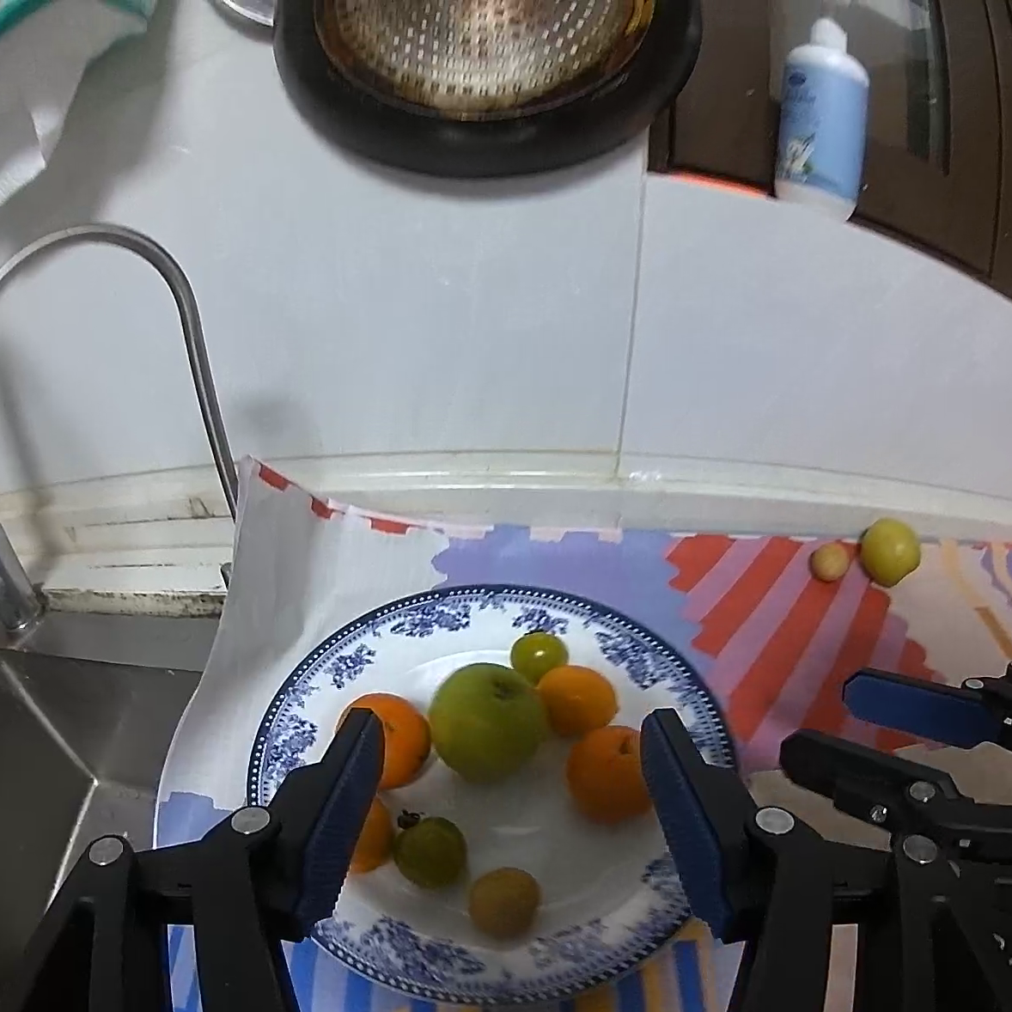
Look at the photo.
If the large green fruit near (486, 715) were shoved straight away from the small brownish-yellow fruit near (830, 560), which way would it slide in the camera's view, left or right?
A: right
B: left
B
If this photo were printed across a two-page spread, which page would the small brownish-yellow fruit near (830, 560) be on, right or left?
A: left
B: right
B
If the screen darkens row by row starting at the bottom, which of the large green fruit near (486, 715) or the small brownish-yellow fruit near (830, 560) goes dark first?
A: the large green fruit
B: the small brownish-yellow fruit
A
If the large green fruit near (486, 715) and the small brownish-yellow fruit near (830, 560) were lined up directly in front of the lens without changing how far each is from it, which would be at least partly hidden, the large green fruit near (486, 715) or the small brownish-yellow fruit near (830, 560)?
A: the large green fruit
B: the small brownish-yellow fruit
B
